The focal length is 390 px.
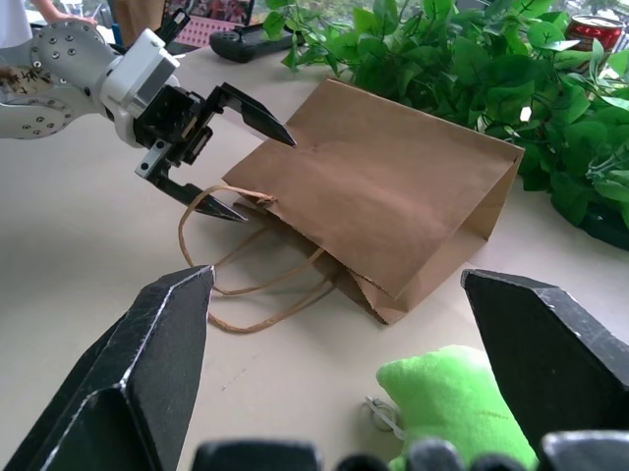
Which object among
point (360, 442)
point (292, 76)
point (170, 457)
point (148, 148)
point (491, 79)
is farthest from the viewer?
point (292, 76)

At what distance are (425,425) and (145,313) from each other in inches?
6.68

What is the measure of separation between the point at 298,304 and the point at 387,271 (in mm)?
71

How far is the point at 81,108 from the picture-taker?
301mm

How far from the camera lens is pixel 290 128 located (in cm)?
39.2

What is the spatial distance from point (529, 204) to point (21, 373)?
462mm

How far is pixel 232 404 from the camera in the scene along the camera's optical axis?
0.758 feet

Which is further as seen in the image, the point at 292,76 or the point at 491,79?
the point at 292,76

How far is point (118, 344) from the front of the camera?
0.208ft

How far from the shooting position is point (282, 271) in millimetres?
314

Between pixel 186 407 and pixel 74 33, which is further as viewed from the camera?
pixel 74 33

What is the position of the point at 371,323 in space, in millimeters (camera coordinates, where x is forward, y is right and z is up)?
(280, 45, -63)

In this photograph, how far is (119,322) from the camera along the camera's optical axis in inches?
2.70

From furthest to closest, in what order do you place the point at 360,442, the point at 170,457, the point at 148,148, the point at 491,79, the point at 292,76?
the point at 292,76 > the point at 491,79 > the point at 148,148 > the point at 360,442 > the point at 170,457

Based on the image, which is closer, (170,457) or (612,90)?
(170,457)

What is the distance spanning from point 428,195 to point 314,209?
89 mm

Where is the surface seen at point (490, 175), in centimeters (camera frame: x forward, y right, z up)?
(28.9, 13.7, 4.7)

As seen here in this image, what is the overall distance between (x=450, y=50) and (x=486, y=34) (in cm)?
5.0

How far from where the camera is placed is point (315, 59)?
659 mm

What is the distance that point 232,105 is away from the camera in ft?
1.012

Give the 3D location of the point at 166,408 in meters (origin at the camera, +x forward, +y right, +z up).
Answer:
(0.068, -0.025, -0.031)

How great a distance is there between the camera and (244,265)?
31.8 cm

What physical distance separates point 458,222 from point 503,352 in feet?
0.652
